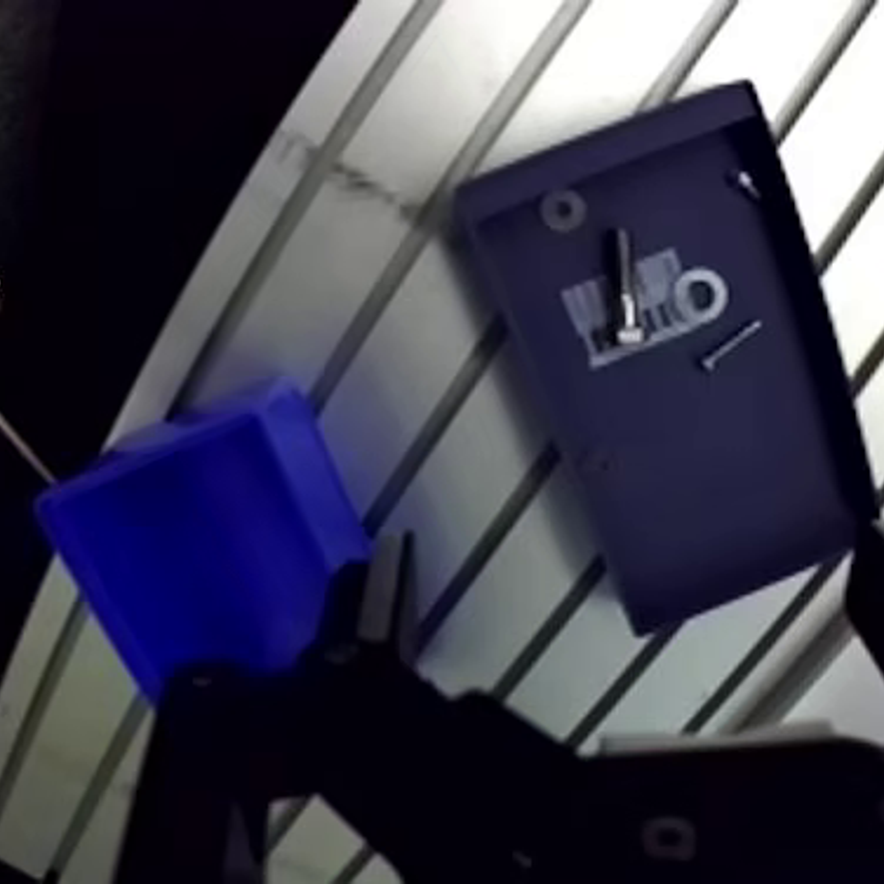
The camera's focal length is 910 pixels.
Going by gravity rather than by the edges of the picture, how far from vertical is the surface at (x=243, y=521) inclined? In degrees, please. 88
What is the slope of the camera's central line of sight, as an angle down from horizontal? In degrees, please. 73
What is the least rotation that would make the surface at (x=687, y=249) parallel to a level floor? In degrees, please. 2
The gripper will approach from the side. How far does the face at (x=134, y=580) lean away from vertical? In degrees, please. 2
